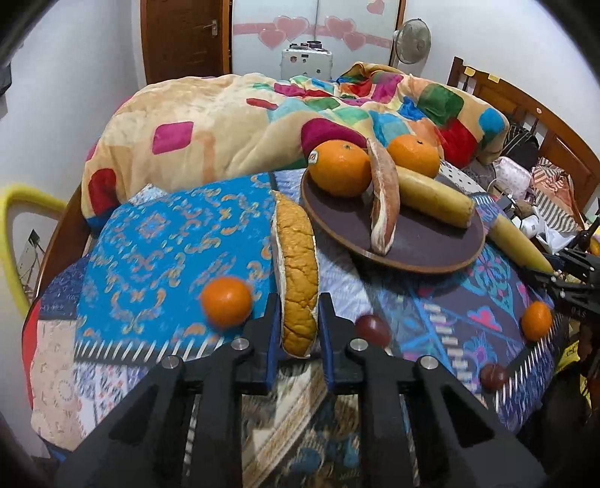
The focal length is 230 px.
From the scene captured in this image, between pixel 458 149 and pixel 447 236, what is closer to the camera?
pixel 447 236

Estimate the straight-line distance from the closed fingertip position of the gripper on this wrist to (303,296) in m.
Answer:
0.029

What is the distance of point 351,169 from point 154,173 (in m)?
0.391

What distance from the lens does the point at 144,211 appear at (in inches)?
8.13

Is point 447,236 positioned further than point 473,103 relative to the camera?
No

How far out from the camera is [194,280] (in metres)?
0.161

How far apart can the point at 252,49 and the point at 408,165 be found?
1.917m

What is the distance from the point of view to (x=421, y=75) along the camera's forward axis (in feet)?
4.467

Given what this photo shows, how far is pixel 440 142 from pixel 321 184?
20.12 inches

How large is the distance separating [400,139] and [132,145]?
536 millimetres

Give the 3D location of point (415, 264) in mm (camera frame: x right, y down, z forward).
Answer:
(87, 17, 159)

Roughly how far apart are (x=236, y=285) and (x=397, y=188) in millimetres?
151

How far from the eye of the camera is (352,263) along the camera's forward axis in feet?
0.578

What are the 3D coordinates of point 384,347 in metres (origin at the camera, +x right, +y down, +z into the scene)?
(0.052, 0.065, 0.126)

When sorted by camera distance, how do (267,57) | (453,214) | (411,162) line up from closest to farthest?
1. (453,214)
2. (411,162)
3. (267,57)

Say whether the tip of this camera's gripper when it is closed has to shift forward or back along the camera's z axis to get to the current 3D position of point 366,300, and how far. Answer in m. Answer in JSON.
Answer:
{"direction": "forward", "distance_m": 0.025}

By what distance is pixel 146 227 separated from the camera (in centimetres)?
19.3

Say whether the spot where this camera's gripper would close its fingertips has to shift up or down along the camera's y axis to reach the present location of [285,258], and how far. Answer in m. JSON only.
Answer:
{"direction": "up", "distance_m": 0.027}

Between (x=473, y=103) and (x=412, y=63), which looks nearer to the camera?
(x=473, y=103)

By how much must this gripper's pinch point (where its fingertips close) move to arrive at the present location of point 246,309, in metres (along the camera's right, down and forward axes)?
(-0.033, 0.006, 0.003)

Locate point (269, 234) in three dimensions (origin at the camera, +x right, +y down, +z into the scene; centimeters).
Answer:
(-2.7, -0.7, 19.6)

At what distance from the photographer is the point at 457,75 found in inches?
39.45

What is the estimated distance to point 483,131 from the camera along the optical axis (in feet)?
1.448

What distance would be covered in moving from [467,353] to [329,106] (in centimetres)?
62.0

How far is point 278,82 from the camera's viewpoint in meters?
0.763

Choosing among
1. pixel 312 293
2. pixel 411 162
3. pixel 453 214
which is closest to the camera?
pixel 312 293

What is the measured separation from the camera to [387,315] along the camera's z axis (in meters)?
0.147
